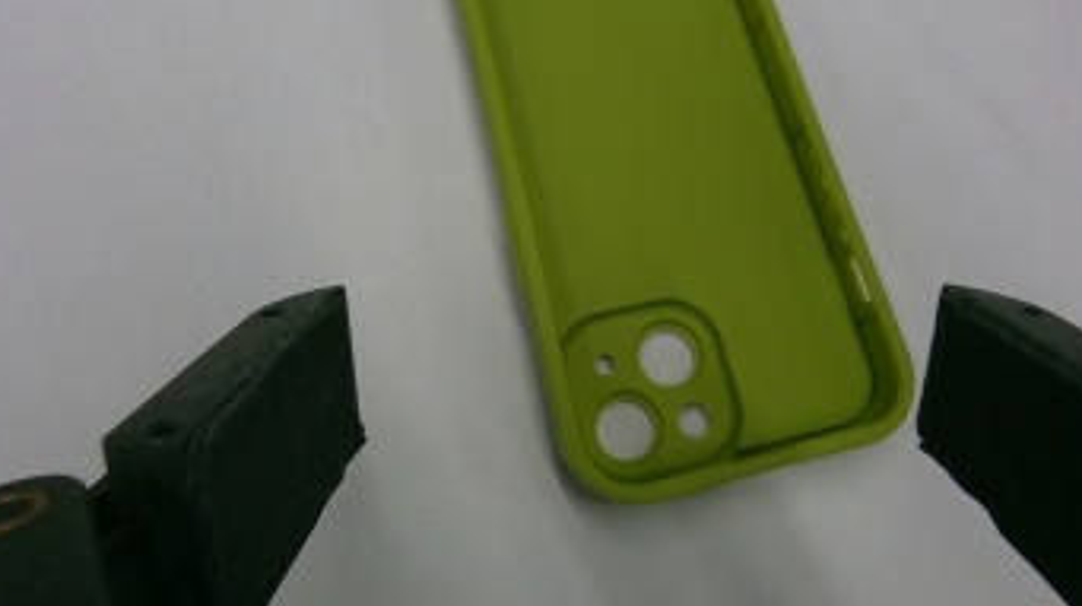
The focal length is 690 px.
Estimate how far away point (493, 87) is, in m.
0.161
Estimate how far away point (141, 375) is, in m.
0.138
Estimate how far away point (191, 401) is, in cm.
6.7
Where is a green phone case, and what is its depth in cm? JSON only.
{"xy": [674, 198], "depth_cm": 16.4}
